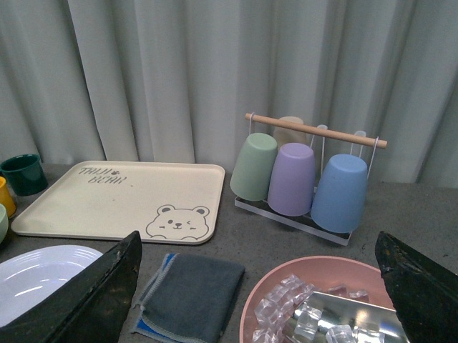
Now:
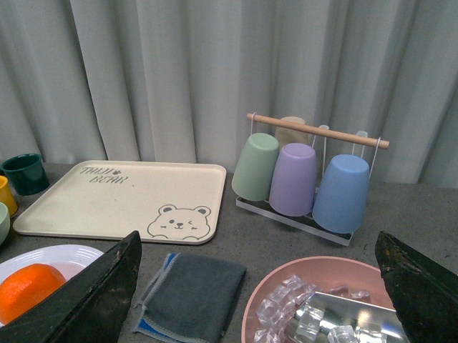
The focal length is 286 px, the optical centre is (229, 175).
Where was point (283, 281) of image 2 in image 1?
[282, 281]
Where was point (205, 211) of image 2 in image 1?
[203, 211]
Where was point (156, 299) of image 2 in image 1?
[154, 300]
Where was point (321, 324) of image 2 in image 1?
[319, 323]
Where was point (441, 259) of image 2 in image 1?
[440, 258]
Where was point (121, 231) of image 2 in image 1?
[119, 231]
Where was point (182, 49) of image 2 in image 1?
[180, 49]
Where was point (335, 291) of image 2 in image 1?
[333, 290]
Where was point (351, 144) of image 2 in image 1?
[350, 144]
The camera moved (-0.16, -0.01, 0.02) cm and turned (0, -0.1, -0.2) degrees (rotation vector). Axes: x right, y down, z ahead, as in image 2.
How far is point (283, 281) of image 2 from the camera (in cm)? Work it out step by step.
Match in image 1: (282, 281)
Lens distortion: small
Without the rotation = (282, 281) rotated by (0, 0.1, 0.2) degrees = (282, 281)
Disparity in x = 282 - 283 = -1 px, too small to triangulate
Estimated depth ≈ 32.7 cm
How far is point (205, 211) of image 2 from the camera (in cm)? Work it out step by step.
Match in image 1: (203, 211)
Lens distortion: small
Without the rotation = (203, 211) rotated by (0, 0.1, 0.2) degrees = (203, 211)
Disparity in x = 203 - 205 = -2 px, too small to triangulate
Estimated depth ≈ 57.2 cm
